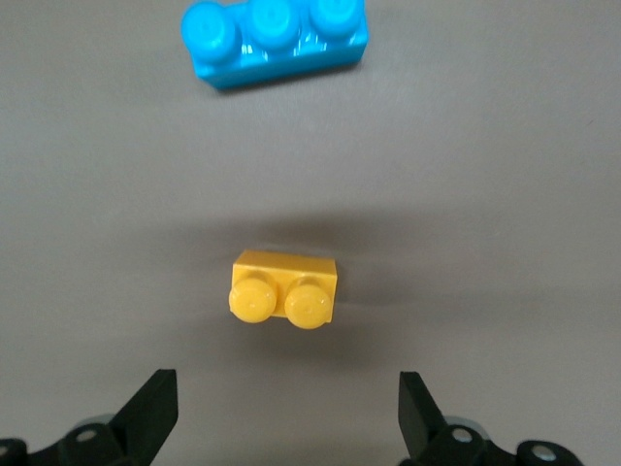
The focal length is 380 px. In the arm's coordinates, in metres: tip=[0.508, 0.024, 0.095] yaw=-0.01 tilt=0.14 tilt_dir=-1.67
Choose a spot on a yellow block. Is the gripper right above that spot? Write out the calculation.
Yellow block: pixel (284, 288)
Going straight down, the gripper lands at: (296, 327)
Gap right in the image ≈ -0.007 m
Gap up in the image ≈ 0.018 m
Image right, in the arm's axes = (cos(yaw), sin(yaw)) = (cos(-0.01), sin(-0.01)) = (1.000, -0.010)
Image up, in the arm's axes = (-sin(yaw), cos(yaw)) = (0.010, 1.000)
Move = gap right × image right + gap up × image up = -0.007 × (1.000, -0.010) + 0.018 × (0.010, 1.000) = (-0.007, 0.018) m
New position = tip + move = (0.508, 0.024) + (-0.007, 0.018) = (0.501, 0.042) m
Distance to move = √((-0.007)² + 0.018²) = 0.019 m
Lined up (within 0.02 m)? 0.019 < 0.02, so yes
